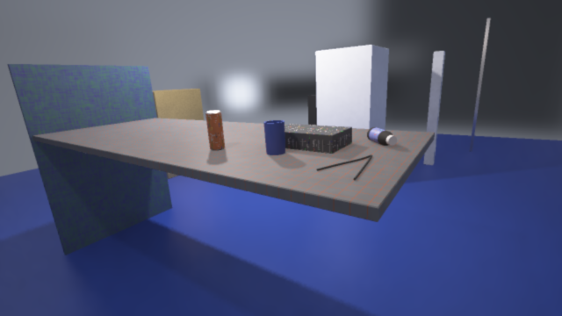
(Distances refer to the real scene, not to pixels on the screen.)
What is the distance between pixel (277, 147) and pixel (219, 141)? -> About 230 mm.
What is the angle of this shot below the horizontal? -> About 15°.
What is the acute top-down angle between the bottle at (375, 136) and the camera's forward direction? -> About 9°.
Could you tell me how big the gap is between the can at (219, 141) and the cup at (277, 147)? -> About 174 mm.
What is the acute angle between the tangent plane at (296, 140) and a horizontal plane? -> About 90°.
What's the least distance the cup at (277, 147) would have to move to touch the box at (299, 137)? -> About 31 mm.
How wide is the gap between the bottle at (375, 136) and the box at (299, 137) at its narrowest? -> About 60 mm.
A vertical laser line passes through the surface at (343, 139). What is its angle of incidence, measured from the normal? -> About 90°.
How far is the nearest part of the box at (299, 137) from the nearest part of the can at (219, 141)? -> About 150 mm.
